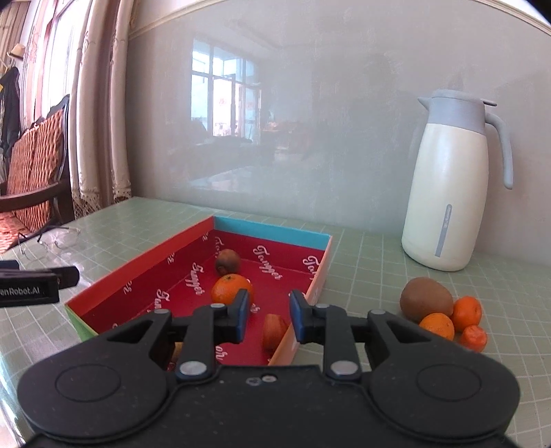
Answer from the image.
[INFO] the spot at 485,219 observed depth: 363mm.
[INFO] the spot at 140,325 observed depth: 76mm.
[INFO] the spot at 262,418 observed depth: 42mm.
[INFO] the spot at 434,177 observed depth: 298mm.
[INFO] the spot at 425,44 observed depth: 306mm.
